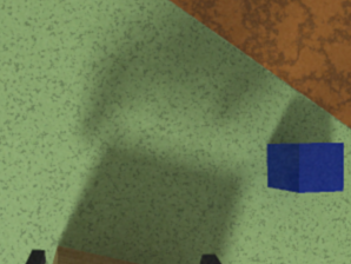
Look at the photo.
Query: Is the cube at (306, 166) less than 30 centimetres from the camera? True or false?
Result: True
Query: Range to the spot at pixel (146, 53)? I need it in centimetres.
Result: 18.6 centimetres
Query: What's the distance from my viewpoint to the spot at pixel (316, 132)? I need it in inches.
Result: 8.7 inches
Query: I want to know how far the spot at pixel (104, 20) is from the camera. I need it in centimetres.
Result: 17.8 centimetres
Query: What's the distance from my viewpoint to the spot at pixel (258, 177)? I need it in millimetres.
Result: 207 millimetres
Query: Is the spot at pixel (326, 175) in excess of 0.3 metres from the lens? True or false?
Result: False
